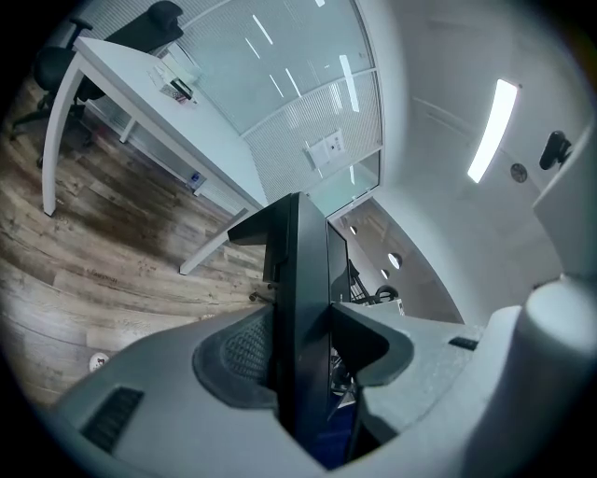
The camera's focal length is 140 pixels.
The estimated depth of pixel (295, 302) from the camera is 0.094 meters.
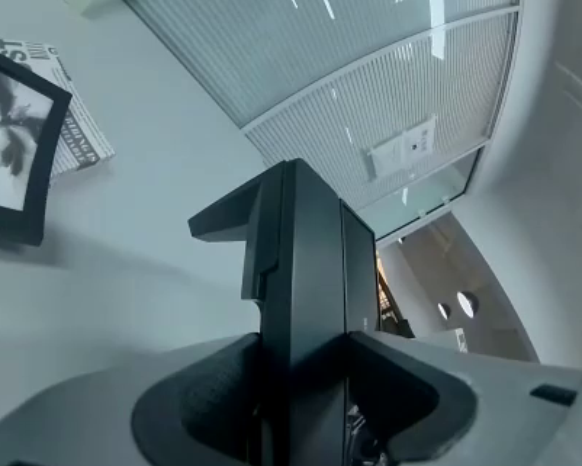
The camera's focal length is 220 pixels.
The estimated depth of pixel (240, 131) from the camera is 0.826 meters.
